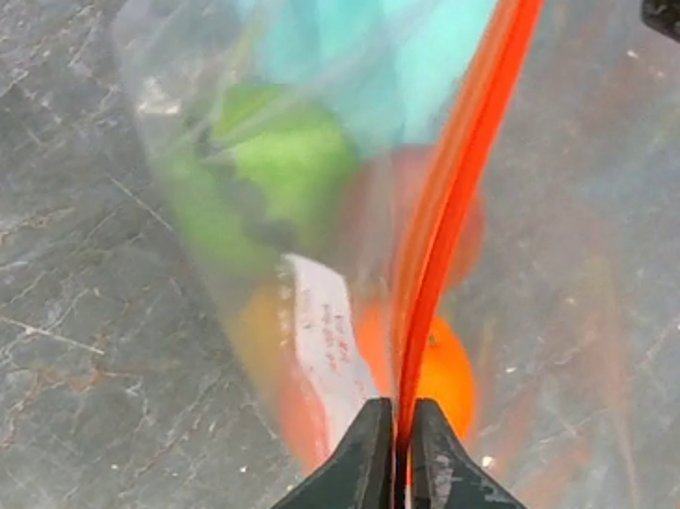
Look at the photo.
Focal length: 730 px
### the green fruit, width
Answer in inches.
3.7

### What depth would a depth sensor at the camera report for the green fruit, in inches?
15.3

